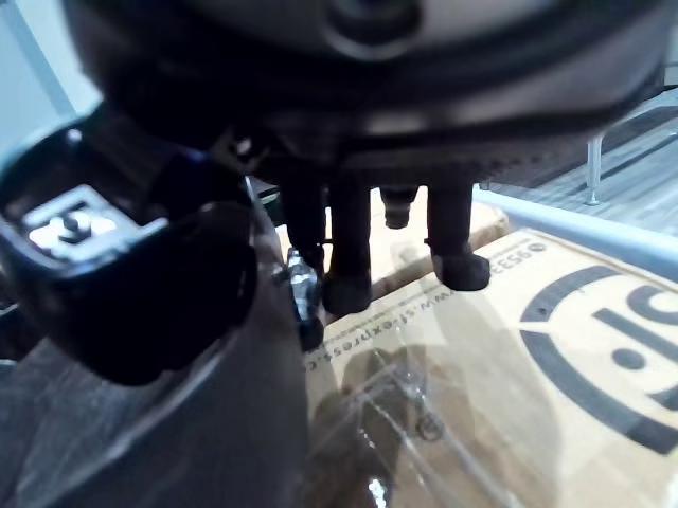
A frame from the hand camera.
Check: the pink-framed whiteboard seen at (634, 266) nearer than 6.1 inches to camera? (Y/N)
Pink-framed whiteboard not visible.
The point at (58, 242) — depth? Measure in inches. Leave out the unit.
1.7
Find the distance between the dark housing seen at (211, 422) and the point at (150, 137). Measure in inches. Leave out the unit.
2.4
